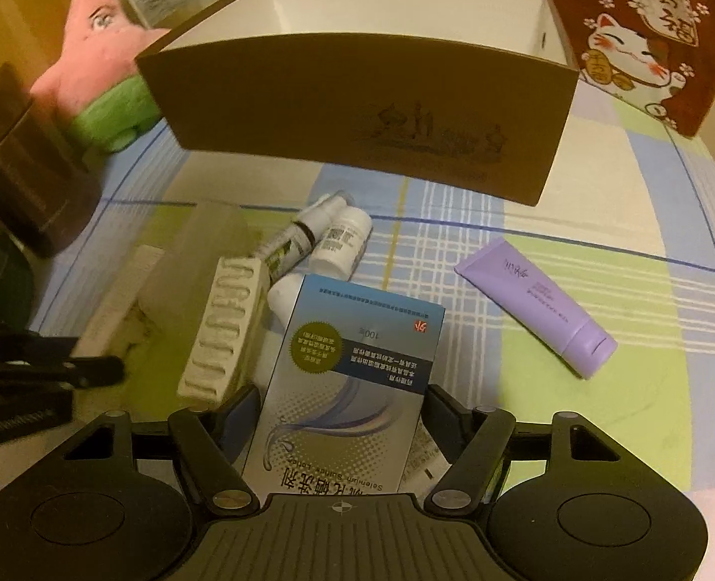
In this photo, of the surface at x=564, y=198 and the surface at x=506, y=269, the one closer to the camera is the surface at x=506, y=269.
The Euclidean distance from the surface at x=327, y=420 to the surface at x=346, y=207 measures 6.3 in.
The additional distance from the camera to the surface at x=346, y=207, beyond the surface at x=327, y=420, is 4.9 in.
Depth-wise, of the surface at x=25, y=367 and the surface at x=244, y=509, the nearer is the surface at x=244, y=509.
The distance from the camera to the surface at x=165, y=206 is 11.8 in.
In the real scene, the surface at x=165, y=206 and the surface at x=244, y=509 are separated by 12.2 in, point to point.
